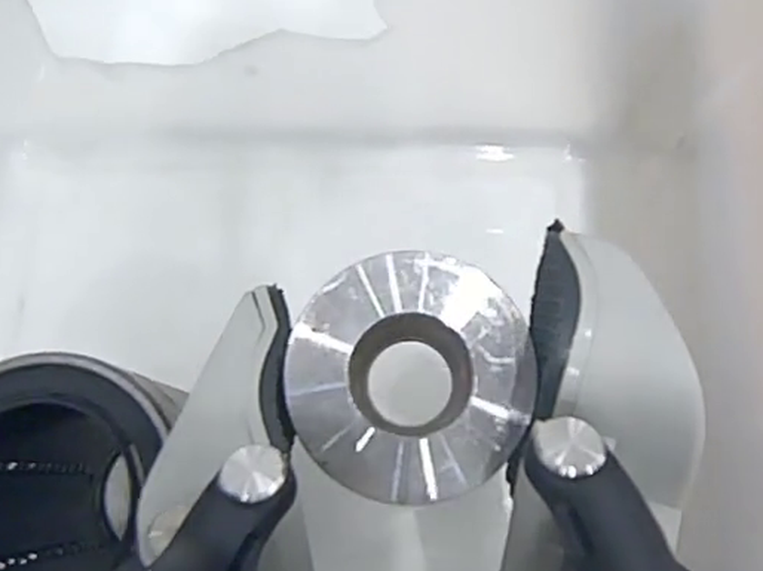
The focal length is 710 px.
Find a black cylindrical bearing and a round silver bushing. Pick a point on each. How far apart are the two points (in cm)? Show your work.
Black cylindrical bearing: pixel (11, 502), depth ~ 13.4 cm
Round silver bushing: pixel (411, 405), depth ~ 11.4 cm
Difference across the image ~ 8.1 cm
Depth difference = 13.4 - 11.4 = 2.0 cm
Distance = sqrt(difference across the image**2 + depth difference**2) = sqrt(8.1**2 + 2.0**2) = 8.3 cm
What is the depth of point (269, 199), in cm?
20.5
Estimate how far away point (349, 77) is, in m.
0.181
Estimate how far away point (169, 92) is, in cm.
18.8
